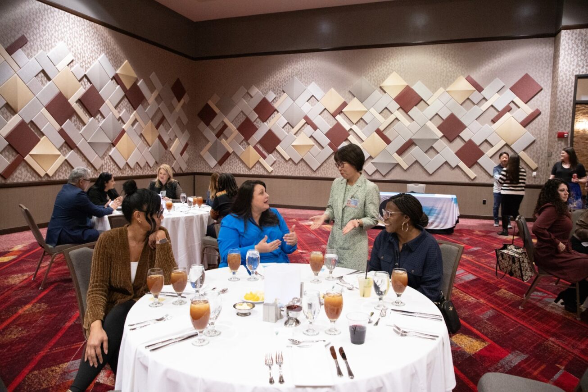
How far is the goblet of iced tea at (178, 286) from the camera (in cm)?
158.2
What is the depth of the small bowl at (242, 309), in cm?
155.1
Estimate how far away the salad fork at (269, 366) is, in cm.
115.3
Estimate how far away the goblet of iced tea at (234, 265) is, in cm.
192.9
